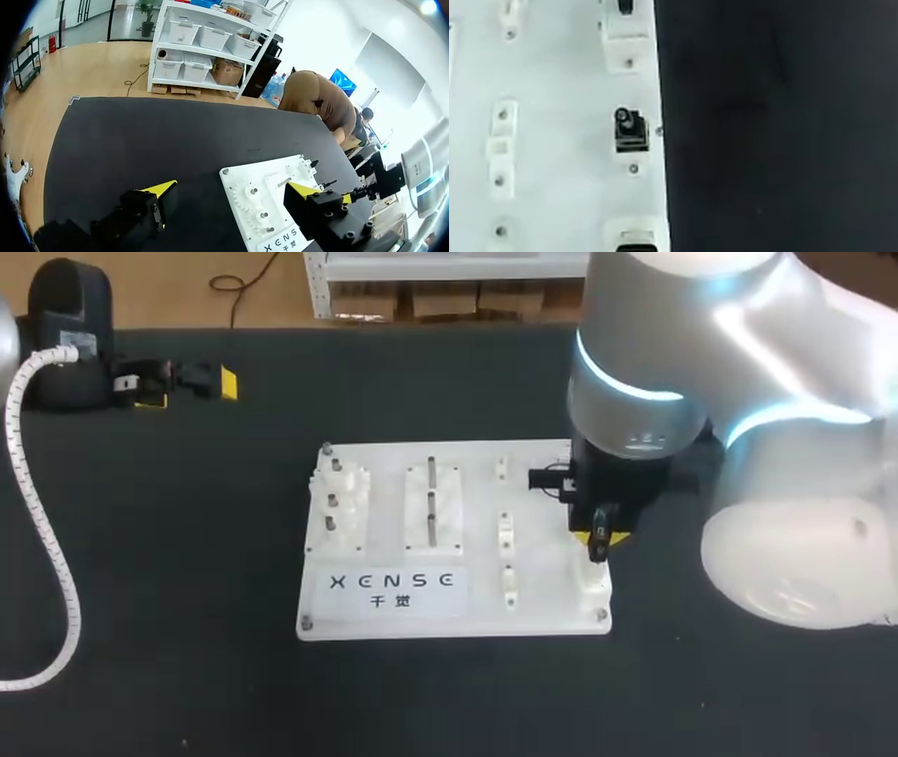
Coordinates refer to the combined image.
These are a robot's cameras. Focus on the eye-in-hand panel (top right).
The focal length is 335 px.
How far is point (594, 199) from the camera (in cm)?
18.1
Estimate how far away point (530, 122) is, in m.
0.188
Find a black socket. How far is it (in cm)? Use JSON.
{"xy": [634, 128], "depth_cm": 16.7}
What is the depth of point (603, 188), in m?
0.182
